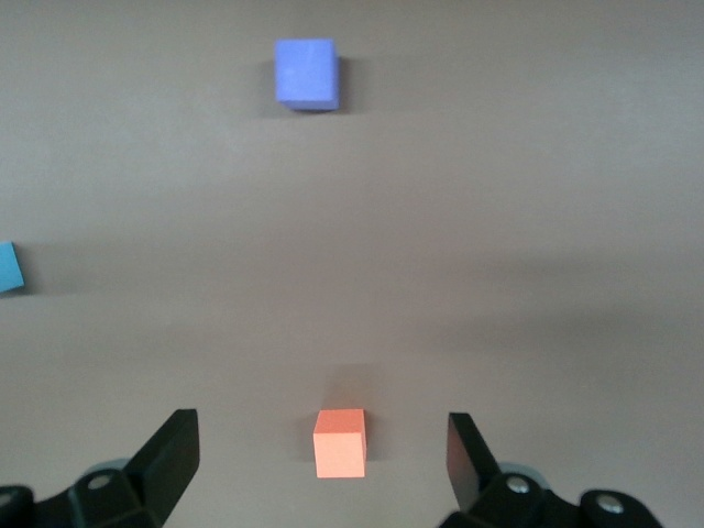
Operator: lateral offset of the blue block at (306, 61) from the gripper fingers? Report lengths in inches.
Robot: 1.4 inches to the left
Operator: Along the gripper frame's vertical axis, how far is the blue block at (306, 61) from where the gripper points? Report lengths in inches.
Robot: 9.4 inches up
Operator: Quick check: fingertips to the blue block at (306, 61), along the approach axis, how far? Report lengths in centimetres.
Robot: 30.4 centimetres
